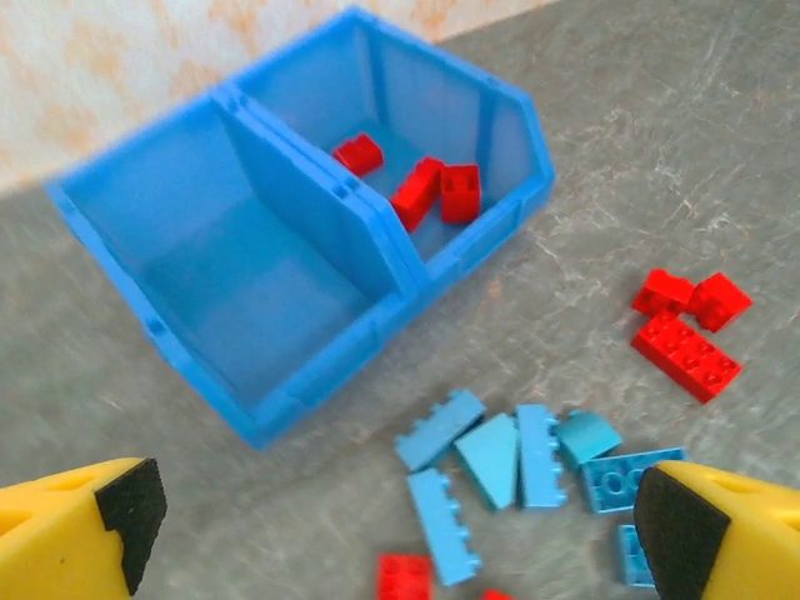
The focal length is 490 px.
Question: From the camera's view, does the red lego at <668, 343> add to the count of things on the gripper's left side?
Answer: No.

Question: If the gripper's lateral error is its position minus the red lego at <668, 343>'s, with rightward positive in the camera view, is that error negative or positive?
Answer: Negative.

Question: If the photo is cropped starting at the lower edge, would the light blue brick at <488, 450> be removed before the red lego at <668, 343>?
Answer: Yes.

